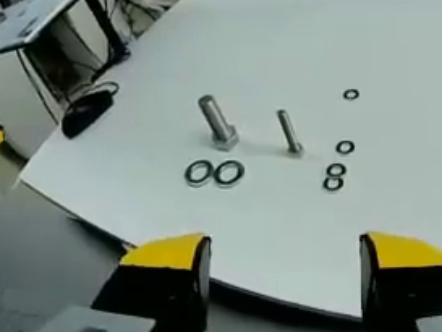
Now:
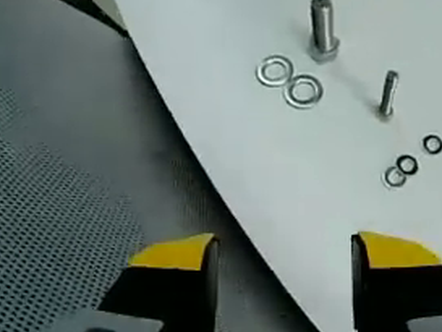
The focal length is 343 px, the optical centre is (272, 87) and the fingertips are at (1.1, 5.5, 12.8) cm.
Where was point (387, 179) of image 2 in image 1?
[328, 187]
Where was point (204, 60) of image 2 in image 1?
[139, 195]
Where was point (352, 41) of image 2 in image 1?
[243, 123]
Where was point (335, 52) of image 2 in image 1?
[236, 135]
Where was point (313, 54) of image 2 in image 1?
[220, 146]
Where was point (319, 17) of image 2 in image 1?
[209, 110]
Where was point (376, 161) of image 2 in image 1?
[310, 183]
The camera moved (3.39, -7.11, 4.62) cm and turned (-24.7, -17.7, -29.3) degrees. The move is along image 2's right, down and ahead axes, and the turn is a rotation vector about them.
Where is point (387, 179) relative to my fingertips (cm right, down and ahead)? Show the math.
Same point in image 1: (328, 187)
Lens distortion: large, but it mostly cancels out here
With the camera's turn undone = (328, 187) rotated by (24.7, 17.7, 29.3) degrees = (415, 86)
Disparity in y = 86 − 179 = -93 px
Pixels from centre = 86 − 87 = -1 px
Depth = (focal length × move down − pixels from centre × move ahead) ÷ disparity = (343 × (-7.11) − (-1) × 4.62) ÷ (-93) = (-2438.73 − (-4.62)) ÷ (-93) = -2434.11 ÷ (-93) = 26.2 cm
Right of the camera ≈ 9.4 cm
Down from the camera ≈ 7.5 cm
From the fingertips = (right, down, depth) − fingertips = (9.4, 7.5, 26.2) − (1.1, 5.5, 12.8) = (8.3, 2.0, 13.4) cm
Would closing now pinch that exact spot? no
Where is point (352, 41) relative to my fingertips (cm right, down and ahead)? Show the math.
Same point in image 1: (243, 123)
Lens distortion: small
With the camera's turn undone = (243, 123) rotated by (24.7, 17.7, 29.3) degrees = (373, -16)
Disparity in y = -16 − 41 = -57 px
Pixels from centre = -16 − 87 = -103 px
Depth = (focal length × move down − pixels from centre × move ahead) ÷ disparity = (343 × (-7.11) − (-103) × 4.62) ÷ (-57) = (-2438.73 − (-475.86)) ÷ (-57) = -1962.87 ÷ (-57) = 34.4 cm
Right of the camera ≈ 8.2 cm
Down from the camera ≈ -4.8 cm
From the fingertips = (right, down, depth) − fingertips = (8.2, -4.8, 34.4) − (1.1, 5.5, 12.8) = (7.1, -10.3, 21.6) cm
Would closing now pinch that exact spot? no
